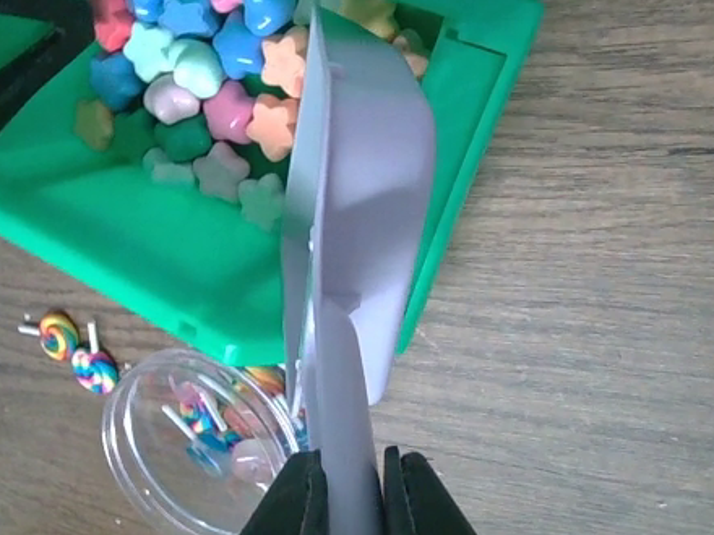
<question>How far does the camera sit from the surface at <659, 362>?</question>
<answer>roughly 218 millimeters</answer>
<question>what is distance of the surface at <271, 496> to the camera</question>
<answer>roughly 78 millimeters</answer>
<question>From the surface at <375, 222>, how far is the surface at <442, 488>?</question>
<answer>roughly 57 millimeters</answer>
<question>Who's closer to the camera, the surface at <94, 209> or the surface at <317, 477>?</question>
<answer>the surface at <317, 477></answer>
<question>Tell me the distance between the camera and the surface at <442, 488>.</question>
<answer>roughly 80 millimeters</answer>
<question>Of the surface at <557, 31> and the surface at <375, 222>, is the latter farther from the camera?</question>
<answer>no</answer>
